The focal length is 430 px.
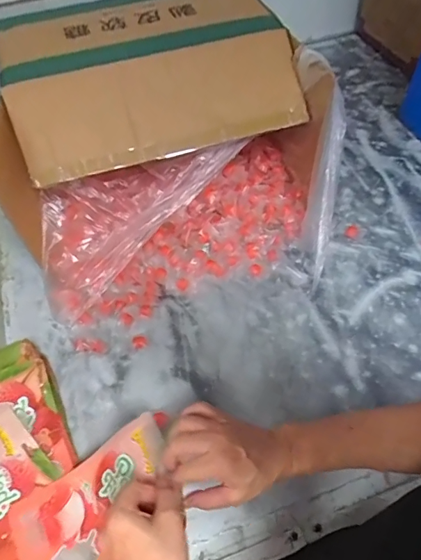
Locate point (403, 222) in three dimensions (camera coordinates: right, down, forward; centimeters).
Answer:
(37.3, -10.9, 82.6)

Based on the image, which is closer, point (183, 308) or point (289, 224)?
point (183, 308)

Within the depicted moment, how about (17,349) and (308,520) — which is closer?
(308,520)

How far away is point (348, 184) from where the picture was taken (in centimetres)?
90.8

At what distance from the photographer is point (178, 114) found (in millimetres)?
697

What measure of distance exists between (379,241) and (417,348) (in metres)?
0.231

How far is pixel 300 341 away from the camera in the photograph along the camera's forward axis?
2.207 feet

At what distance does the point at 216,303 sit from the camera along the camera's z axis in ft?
2.395

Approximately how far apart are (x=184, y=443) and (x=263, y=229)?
0.472 m

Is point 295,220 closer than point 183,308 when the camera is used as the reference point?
No

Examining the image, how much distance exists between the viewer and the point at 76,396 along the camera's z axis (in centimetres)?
63.9

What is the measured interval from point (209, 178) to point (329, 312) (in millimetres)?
303

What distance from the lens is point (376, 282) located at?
73.5 cm

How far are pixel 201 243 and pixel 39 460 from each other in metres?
0.442

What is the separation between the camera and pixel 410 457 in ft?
1.417

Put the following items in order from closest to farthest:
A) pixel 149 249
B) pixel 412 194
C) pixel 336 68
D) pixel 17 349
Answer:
1. pixel 17 349
2. pixel 149 249
3. pixel 412 194
4. pixel 336 68

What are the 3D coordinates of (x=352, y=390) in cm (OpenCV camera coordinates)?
(20.9, 16.3, 60.8)

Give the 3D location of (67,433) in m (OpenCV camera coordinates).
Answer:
(-0.201, 0.218, 0.590)

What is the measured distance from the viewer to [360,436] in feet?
1.446

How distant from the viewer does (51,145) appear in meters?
0.647

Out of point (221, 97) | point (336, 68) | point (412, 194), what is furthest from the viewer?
point (336, 68)

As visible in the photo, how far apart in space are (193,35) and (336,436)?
0.622 metres

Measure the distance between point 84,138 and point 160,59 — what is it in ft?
0.531
